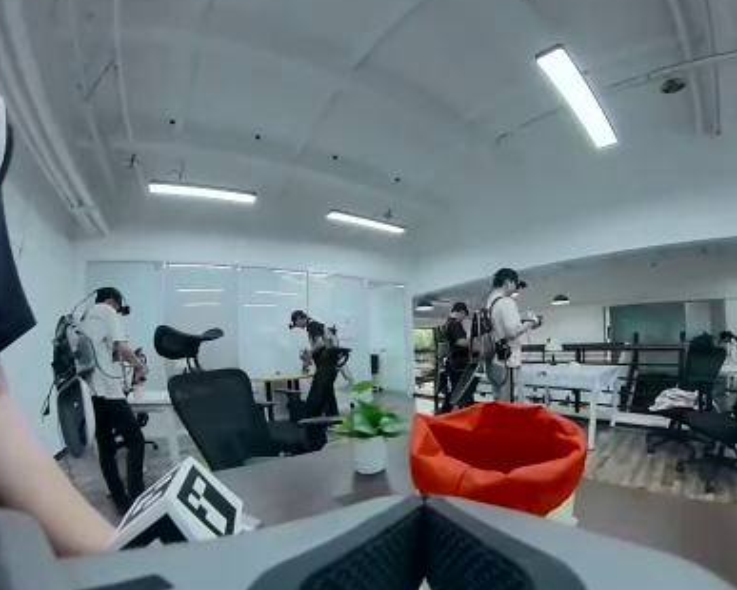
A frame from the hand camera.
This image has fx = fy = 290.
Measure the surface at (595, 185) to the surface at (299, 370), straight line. 500.5cm
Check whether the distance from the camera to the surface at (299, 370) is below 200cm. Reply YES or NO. NO
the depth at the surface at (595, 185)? 290.8cm
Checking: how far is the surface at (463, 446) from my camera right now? 29.8cm
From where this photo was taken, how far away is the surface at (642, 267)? 376.2cm
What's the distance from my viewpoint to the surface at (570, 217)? 320.8cm
